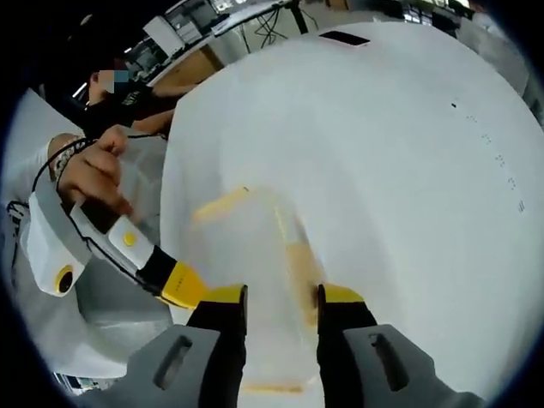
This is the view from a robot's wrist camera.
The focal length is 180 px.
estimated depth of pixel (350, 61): 11 in
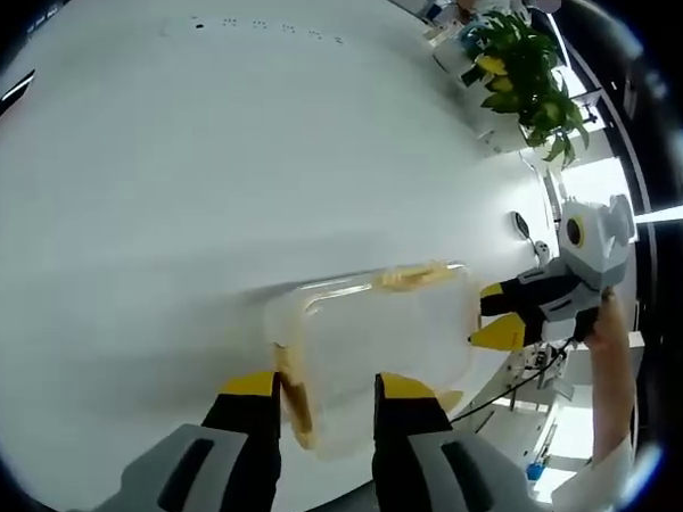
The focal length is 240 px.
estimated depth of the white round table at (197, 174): 6 in
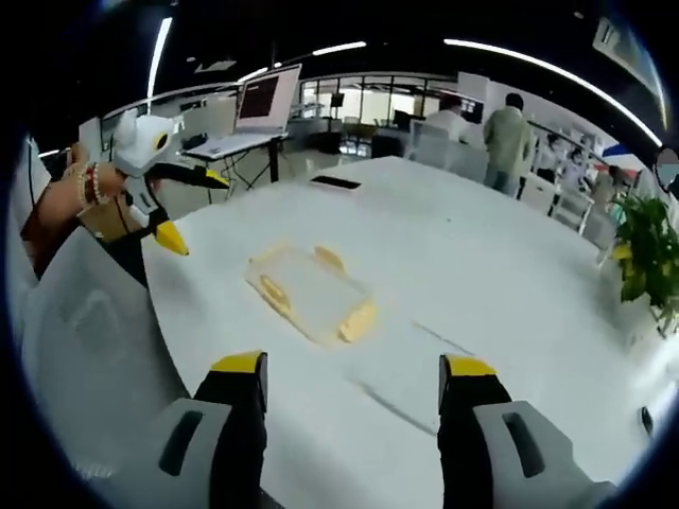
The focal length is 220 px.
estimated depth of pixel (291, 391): 7 in
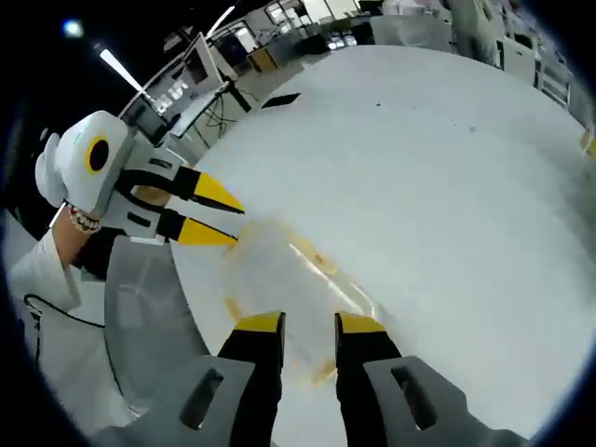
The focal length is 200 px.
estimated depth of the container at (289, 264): 11 in
